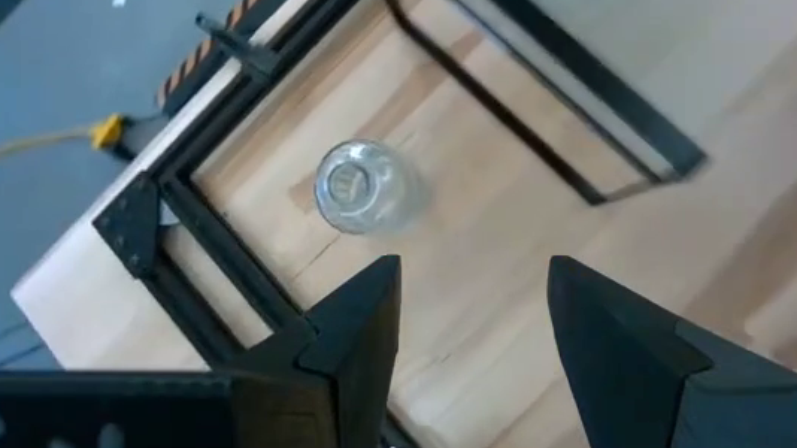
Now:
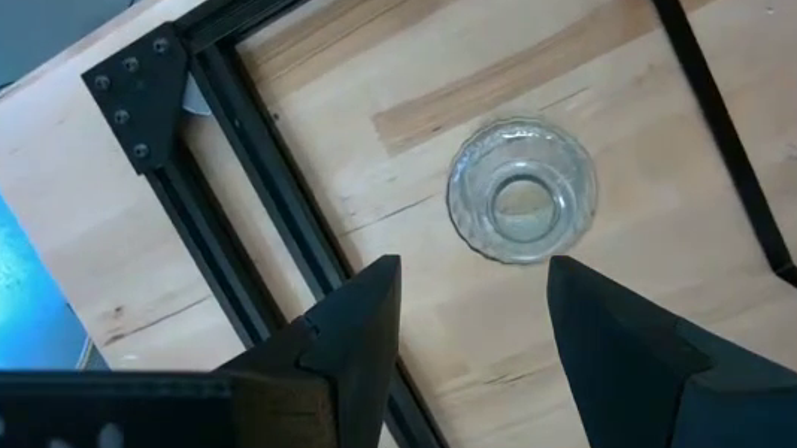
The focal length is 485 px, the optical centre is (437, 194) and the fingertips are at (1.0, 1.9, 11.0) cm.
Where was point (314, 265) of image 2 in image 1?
[272, 314]
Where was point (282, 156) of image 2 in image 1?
[234, 239]
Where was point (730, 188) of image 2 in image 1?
[538, 160]
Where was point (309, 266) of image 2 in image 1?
[270, 316]
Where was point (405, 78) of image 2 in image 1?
[301, 160]
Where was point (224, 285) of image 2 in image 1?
[208, 345]
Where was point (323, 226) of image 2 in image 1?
[272, 281]
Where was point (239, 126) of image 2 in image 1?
[200, 225]
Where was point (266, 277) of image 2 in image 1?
[239, 335]
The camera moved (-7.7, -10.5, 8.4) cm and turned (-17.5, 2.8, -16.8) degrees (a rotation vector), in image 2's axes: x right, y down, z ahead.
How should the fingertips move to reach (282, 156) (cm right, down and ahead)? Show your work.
Same point in image 1: (234, 239)
Lens distortion: small
Without the rotation = (234, 239) rotated by (17.5, -2.8, 16.8) degrees = (215, 22)
Parallax in y = 22 - 156 = -134 px
Pixels from centre = 22 - 194 = -172 px
Depth = (focal length * move down - pixels from centre * move ahead) / parallax = (485 * (-10.5) - (-172) * 8.4) / (-134) = (-5092.5 - (-1444.8)) / (-134) = -3647.7 / (-134) = 27.2 cm
Right of the camera = (x - centre x) * depth / focal length = (282 - 437) * 27.2 / 485 = -8.7 cm
Down from the camera = (y - centre y) * depth / focal length = (156 - 194) * 27.2 / 485 = -2.1 cm
Offset = (right, down, depth) - fingertips = (-8.7, -2.1, 27.2) - (1.0, 1.9, 11.0) = (-9.7, -4.0, 16.2) cm
If I closed now, would that point be between the fingertips? no
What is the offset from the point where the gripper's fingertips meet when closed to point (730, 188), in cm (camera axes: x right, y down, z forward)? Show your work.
Same point in image 1: (538, 160)
Lens distortion: small
Without the rotation = (538, 160) rotated by (17.5, -2.8, 16.8) degrees = (547, 36)
Parallax in x = 547 - 730 = -183 px
Pixels from centre = 547 - 437 = 110 px
Depth = (focal length * move right - pixels from centre * move ahead) / parallax = (485 * (-7.7) - 110 * 8.4) / (-183) = (-3734.5 - 924) / (-183) = -4658.5 / (-183) = 25.5 cm
Right of the camera: about 15.6 cm
Down from the camera: about -0.3 cm
Offset = (right, down, depth) - fingertips = (15.6, -0.3, 25.5) - (1.0, 1.9, 11.0) = (14.6, -2.2, 14.5) cm
If I closed now, would that point be between the fingertips? no
